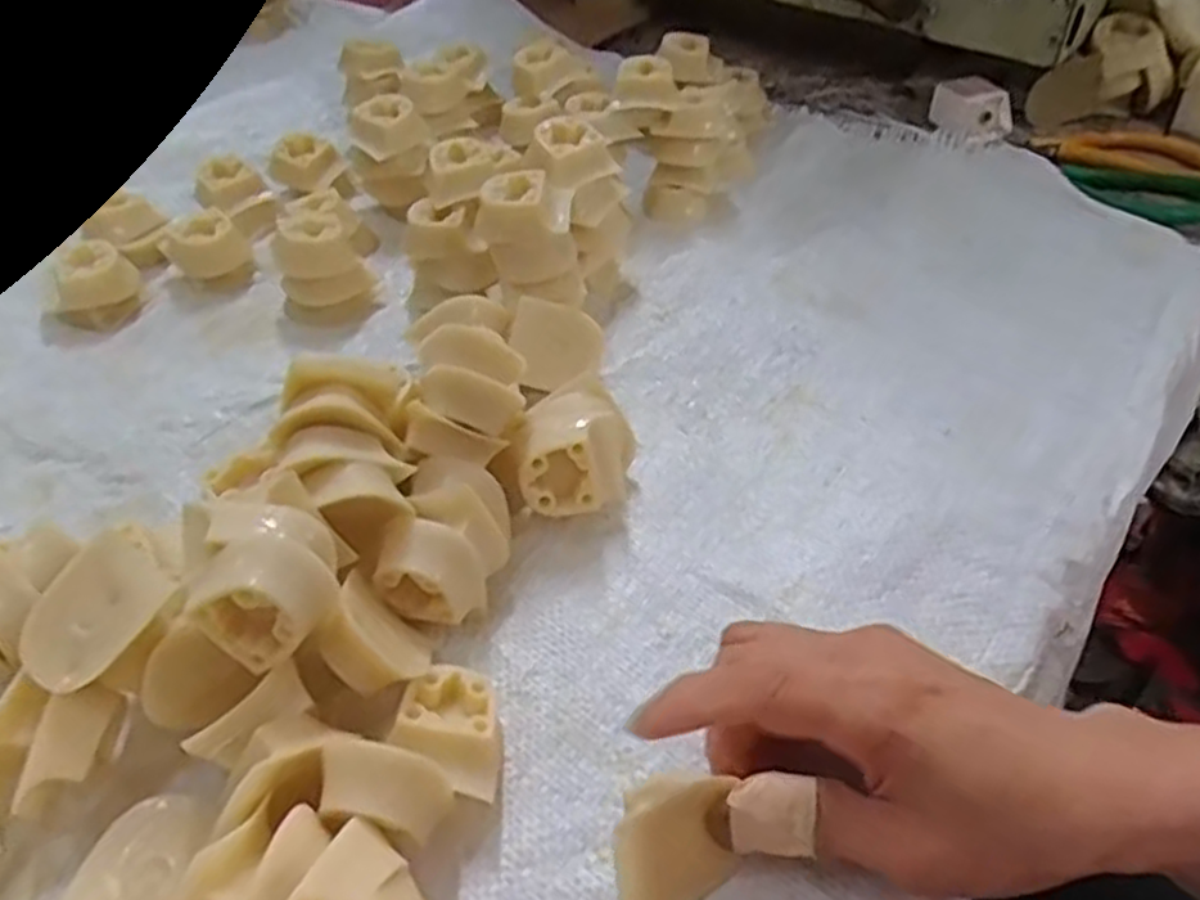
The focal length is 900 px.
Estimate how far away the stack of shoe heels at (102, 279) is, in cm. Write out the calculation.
Edge pixels: (51, 286), (143, 286)
Actual span ~ 4.8 cm
Apparent span = 143 - 51 = 92 px
Depth = focal length * actual span / apparent span = 900 * 4.8 / 92 = 47.0 cm
